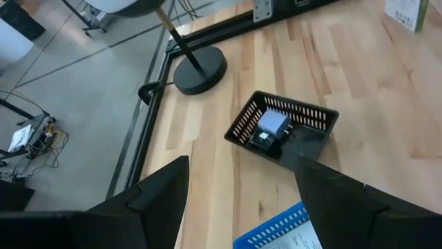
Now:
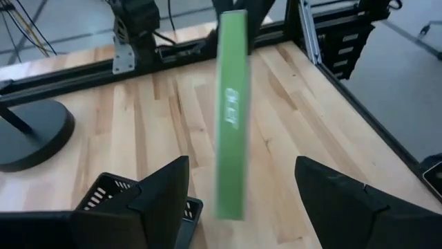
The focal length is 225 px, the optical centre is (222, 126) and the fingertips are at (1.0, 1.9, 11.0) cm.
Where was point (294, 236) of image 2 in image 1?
[432, 155]
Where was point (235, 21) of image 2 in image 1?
out of view
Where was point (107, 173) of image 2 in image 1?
[259, 91]
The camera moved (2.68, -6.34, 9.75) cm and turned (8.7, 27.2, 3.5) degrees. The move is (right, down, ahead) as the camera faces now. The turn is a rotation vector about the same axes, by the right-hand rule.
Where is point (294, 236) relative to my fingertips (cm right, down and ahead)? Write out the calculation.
Match in image 1: (432, 155)
Lens distortion: small
With the camera's turn undone = (432, 155) rotated by (-8.7, -27.2, -3.5) degrees = (290, 172)
Shift in y = 172 - 236 = -64 px
Pixels from centre = 172 - 126 = 46 px
Depth = (focal length × move down - pixels from centre × move ahead) / shift = (225 × (-6.34) - 46 × 9.75) / (-64) = (-1426.5 - 448.5) / (-64) = -1875 / (-64) = 29.3 cm
Right of the camera ≈ 9.5 cm
Down from the camera ≈ 14.6 cm
From the fingertips = (right, down, depth) - fingertips = (9.5, 14.6, 29.3) - (1.0, 1.9, 11.0) = (8.5, 12.7, 18.3) cm
Between the fingers? no
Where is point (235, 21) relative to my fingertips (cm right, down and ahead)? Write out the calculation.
Match in image 1: out of view, so can't triangulate
Depth by eye ≈ 12.8 cm
Right of the camera = (x - centre x) × depth / focal length = (235 - 222) × 12.8 / 225 = 0.7 cm
Down from the camera = (y - centre y) × depth / focal length = (21 - 126) × 12.8 / 225 = -6.0 cm
From the fingertips = (right, down, depth) - fingertips = (0.7, -6.0, 12.8) - (1.0, 1.9, 11.0) = (-0.3, -7.9, 1.8) cm
Between the fingers? no
